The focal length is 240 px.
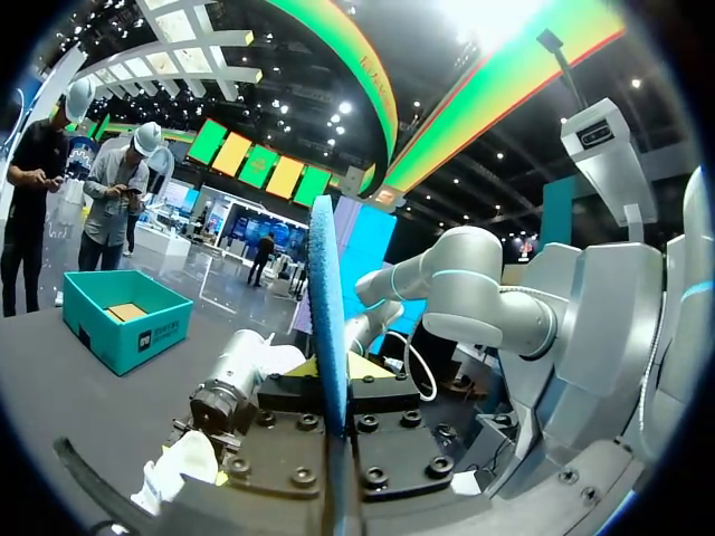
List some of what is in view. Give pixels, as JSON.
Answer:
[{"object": "insole", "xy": [326, 290]}]

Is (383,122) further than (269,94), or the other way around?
(269,94)

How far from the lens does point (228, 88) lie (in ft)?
12.38

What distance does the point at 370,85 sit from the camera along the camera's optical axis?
9.022 feet

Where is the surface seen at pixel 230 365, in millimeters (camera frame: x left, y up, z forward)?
(232, -192, 391)

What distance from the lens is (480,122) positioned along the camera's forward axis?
7.969ft

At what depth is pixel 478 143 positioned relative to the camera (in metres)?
3.96

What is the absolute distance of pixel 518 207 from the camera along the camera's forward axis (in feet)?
16.93

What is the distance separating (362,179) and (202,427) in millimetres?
6779

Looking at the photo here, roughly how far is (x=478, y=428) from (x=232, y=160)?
7.62m

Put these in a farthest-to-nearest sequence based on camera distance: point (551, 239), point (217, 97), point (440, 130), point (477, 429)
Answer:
point (217, 97), point (440, 130), point (477, 429), point (551, 239)

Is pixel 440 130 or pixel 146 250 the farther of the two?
pixel 146 250

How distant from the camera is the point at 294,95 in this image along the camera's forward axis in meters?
4.26

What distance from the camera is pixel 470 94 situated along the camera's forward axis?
6.799 feet

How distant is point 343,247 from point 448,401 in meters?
2.41

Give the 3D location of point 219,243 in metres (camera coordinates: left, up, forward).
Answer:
(3.830, 0.690, 6.206)

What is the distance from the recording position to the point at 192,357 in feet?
1.87

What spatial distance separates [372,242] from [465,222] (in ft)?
18.72
